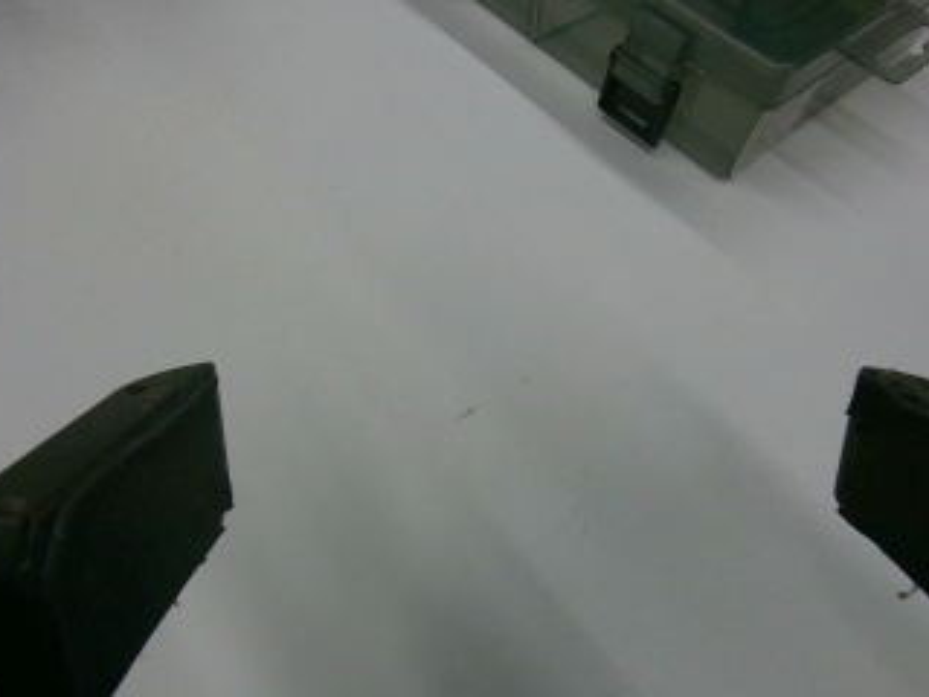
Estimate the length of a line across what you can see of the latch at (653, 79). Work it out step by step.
Physical span: about 2.6 cm
Opposite edges: (610, 62), (680, 90)
Apparent span = sqrt((680 - 610)^2 + (90 - 62)^2) = 75 px
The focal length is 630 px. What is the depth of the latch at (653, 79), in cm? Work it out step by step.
Depth = focal length * physical span / apparent span = 630 * 2.6 / 75 = 21.8 cm
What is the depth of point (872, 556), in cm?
15.5
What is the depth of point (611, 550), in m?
0.15
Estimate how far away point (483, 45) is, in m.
0.25
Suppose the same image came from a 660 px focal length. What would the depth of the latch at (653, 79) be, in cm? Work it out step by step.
Depth = focal length * physical span / apparent span = 660 * 2.6 / 75 = 22.9 cm
